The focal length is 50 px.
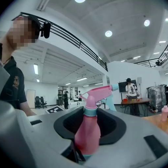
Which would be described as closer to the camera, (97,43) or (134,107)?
(134,107)

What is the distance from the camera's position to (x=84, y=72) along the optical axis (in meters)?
3.165

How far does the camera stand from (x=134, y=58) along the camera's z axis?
138.53 inches

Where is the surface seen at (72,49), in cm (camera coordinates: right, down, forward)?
(-41.5, -113.6, 144.4)

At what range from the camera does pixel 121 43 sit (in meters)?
3.008

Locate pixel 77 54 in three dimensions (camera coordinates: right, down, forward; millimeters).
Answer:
(-256, -1035, 1570)

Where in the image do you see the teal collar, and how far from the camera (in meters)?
(89, 112), 0.087 meters

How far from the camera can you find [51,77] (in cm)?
351.1

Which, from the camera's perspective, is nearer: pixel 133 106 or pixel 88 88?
pixel 133 106

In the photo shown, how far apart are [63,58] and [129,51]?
629.0 cm

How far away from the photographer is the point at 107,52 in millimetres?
4363

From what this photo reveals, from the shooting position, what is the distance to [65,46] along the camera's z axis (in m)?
1.276

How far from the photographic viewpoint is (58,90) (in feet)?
17.470

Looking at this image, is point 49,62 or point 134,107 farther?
point 49,62

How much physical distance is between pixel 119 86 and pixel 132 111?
1.958 m

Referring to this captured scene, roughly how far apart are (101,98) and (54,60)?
2.360 meters

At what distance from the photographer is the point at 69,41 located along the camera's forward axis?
141.4cm

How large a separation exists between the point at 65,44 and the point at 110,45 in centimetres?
453.5
